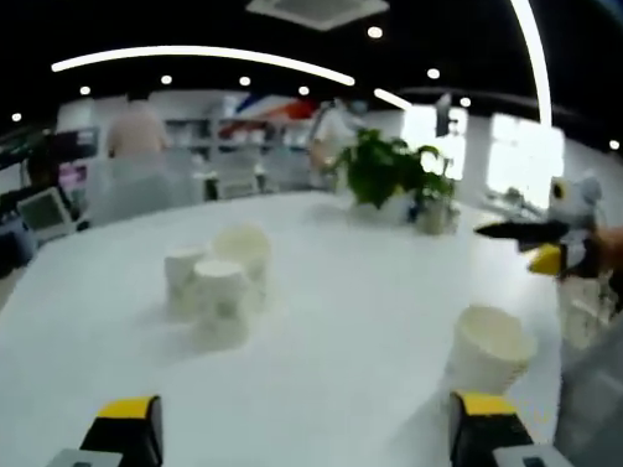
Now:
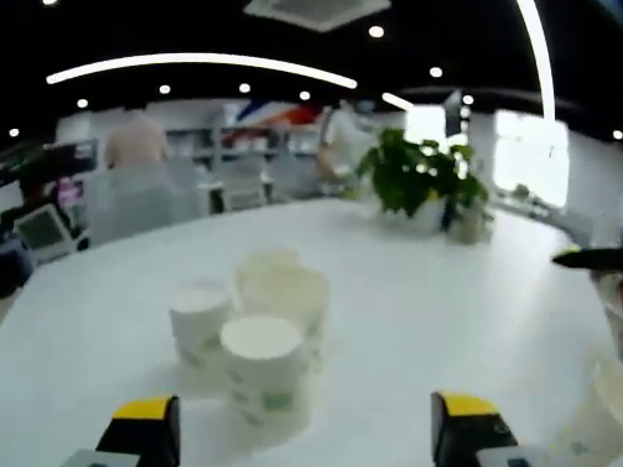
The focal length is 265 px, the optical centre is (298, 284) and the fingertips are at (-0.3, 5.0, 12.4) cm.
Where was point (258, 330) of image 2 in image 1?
[219, 266]
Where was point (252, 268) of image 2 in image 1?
[224, 237]
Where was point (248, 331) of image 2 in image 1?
[213, 267]
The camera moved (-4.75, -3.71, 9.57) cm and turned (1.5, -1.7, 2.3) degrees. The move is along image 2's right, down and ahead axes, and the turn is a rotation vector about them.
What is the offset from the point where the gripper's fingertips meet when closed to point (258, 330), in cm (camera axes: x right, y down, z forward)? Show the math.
In image 1: (219, 266)
Lens distortion: small
Without the rotation = (219, 266) rotated by (-1.5, 1.7, -2.3) degrees = (227, 276)
Disparity in y = 276 - 330 = -54 px
Pixels from centre = 276 - 284 = -8 px
Depth = (focal length × move down - pixels from centre × move ahead) / disparity = (265 × (-3.71) - (-8) × 9.57) / (-54) = (-983.15 - (-76.56)) / (-54) = -906.59 / (-54) = 16.8 cm
Right of the camera = (x - centre x) × depth / focal length = (258 - 298) × 16.8 / 265 = -2.5 cm
Down from the camera = (y - centre y) × depth / focal length = (330 - 284) × 16.8 / 265 = 2.9 cm
From the fingertips = (right, down, depth) - fingertips = (-2.5, 2.9, 16.8) - (-0.3, 5.0, 12.4) = (-2.2, -2.1, 4.4) cm
Would the fingertips close on that exact spot? no
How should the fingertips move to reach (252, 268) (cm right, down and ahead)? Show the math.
In image 1: (224, 237)
Lens distortion: too large to triangulate
Depth by eye ≈ 27.8 cm
Right of the camera = (x - centre x) × depth / focal length = (252 - 298) × 27.8 / 265 = -4.8 cm
Down from the camera = (y - centre y) × depth / focal length = (268 - 284) × 27.8 / 265 = -1.7 cm
From the fingertips = (right, down, depth) - fingertips = (-4.8, -1.7, 27.8) - (-0.3, 5.0, 12.4) = (-4.5, -6.7, 15.4) cm
Would the fingertips close on that exact spot? no
